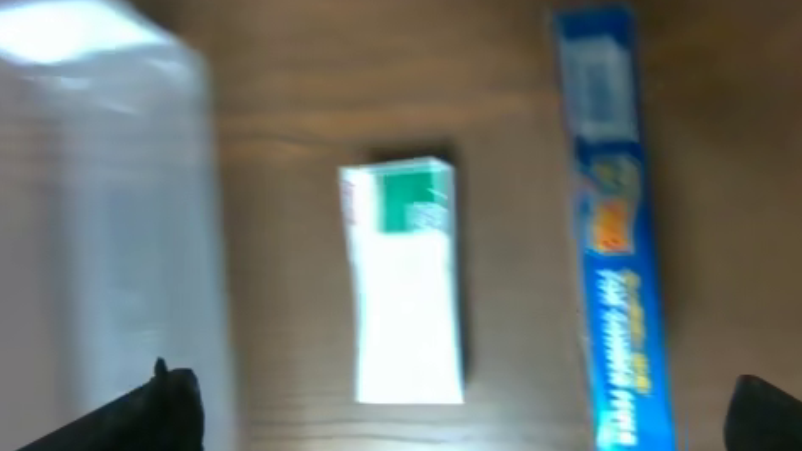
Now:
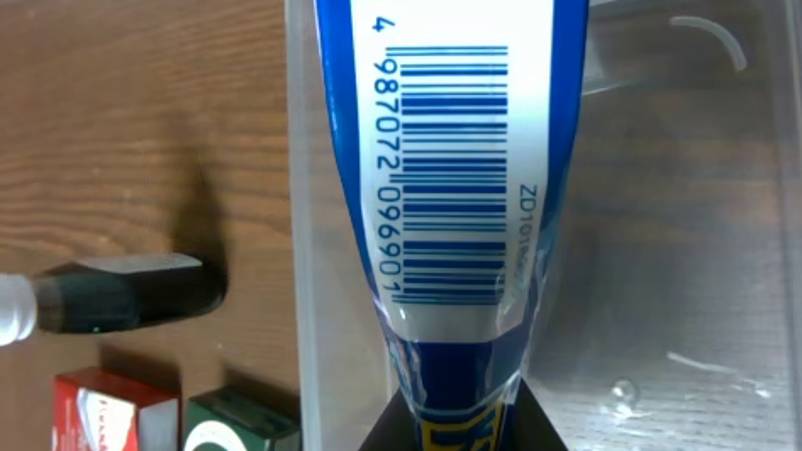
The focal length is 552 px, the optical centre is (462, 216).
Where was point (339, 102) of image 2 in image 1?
moved
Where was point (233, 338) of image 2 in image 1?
out of view
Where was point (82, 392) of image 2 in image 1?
out of view
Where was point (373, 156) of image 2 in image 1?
out of view
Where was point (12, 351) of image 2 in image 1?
out of view
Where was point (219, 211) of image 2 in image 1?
out of view
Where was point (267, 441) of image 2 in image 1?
out of view
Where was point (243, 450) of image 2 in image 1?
out of view
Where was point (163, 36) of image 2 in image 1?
out of view
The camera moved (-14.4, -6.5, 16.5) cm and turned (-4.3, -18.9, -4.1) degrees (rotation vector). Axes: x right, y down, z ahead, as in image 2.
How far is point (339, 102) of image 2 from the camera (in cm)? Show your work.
Match in image 1: it moved, so can't triangulate
Depth ~ 6.6 cm
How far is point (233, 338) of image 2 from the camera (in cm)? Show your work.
Match in image 1: out of view, so can't triangulate
Depth ~ 30.9 cm
